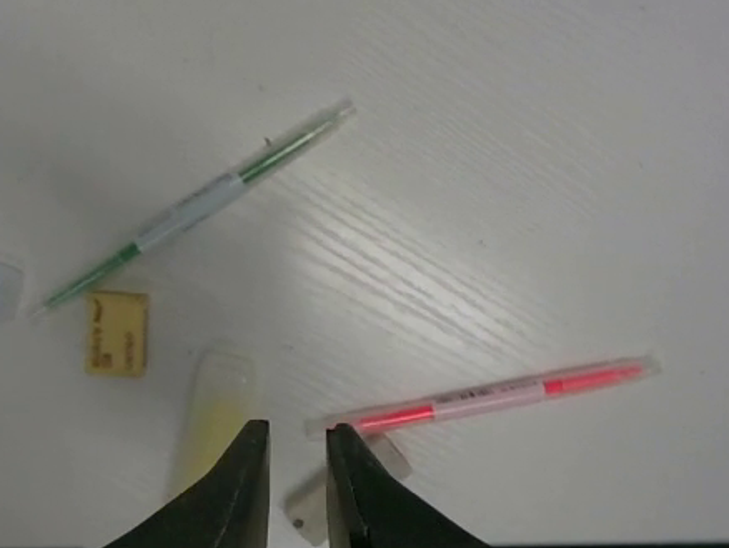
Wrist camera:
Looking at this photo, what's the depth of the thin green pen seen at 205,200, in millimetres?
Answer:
Maybe 259 millimetres.
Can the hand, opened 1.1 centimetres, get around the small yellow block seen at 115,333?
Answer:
No.
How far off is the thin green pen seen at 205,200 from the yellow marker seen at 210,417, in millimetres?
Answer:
It's about 88 millimetres.
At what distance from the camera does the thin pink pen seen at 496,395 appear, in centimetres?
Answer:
About 27.7 centimetres.
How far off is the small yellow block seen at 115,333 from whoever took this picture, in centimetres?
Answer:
It's 25.5 centimetres away.
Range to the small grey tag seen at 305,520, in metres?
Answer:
The small grey tag seen at 305,520 sits about 0.275 metres away.
